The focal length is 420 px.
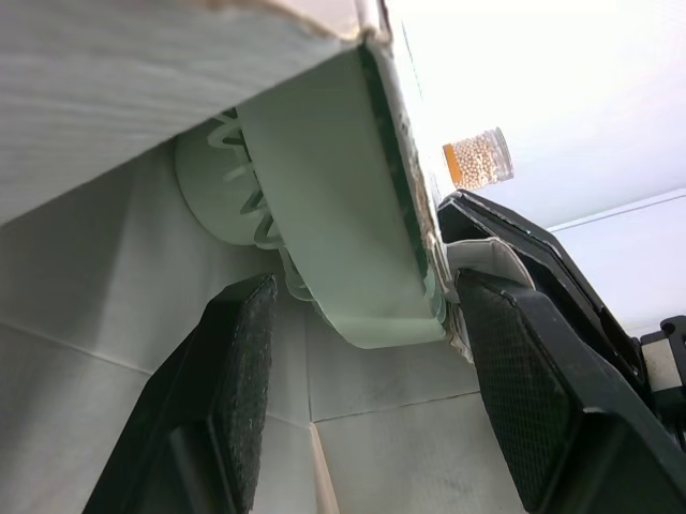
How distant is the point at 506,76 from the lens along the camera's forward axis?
2.461 ft

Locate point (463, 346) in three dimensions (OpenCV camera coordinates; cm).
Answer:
(3.0, 2.3, 10.9)

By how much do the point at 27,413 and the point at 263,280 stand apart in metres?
0.05

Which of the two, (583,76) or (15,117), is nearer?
(15,117)

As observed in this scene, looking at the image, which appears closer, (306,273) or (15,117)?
(15,117)

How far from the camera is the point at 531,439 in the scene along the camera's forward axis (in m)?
0.07

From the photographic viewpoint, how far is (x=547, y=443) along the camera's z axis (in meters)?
0.06

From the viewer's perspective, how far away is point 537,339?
0.07 metres

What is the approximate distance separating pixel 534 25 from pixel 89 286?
782 millimetres

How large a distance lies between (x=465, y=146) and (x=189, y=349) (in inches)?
15.53

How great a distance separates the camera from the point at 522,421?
70 millimetres

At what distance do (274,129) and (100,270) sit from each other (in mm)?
56

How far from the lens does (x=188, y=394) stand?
62mm

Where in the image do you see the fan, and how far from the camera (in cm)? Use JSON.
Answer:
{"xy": [321, 236], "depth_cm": 8.6}

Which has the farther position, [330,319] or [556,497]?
[330,319]

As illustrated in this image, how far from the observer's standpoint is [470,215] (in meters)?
0.11

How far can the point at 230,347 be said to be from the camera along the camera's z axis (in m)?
0.07

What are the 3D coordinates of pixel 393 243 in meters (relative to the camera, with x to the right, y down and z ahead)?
(0.010, -0.003, 0.085)
